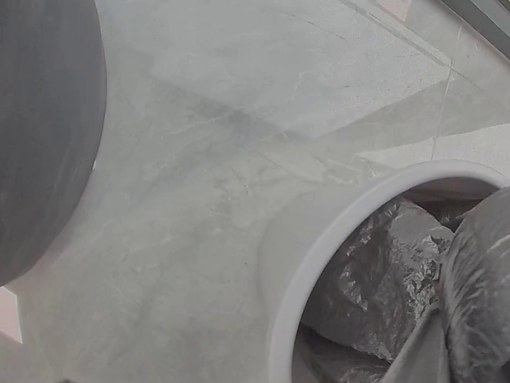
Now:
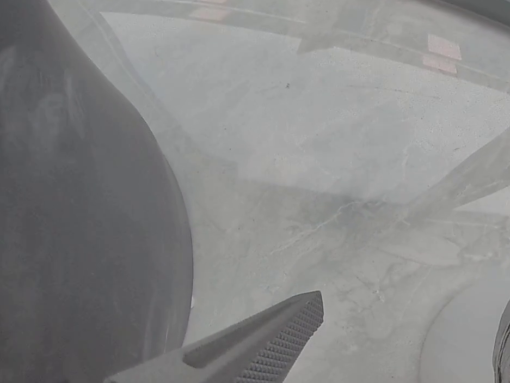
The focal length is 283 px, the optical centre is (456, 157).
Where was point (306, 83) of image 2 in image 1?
out of view
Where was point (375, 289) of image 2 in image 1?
[245, 184]
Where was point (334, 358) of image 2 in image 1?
[200, 235]
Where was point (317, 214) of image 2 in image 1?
[212, 110]
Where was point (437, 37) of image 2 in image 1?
out of view
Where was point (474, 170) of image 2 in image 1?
[357, 108]
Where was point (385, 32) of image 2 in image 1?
out of view
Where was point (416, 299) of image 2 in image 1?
[277, 201]
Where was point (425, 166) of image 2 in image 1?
[314, 93]
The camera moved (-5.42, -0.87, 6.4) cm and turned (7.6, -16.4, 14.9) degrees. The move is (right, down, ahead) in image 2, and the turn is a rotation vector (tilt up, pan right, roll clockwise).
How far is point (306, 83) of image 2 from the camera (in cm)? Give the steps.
In image 1: out of view, so can't triangulate
Depth by eye ~ 28.6 cm
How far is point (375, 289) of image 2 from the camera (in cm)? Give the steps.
In image 1: (245, 184)
Lens distortion: too large to triangulate
Depth by eye ~ 25.2 cm
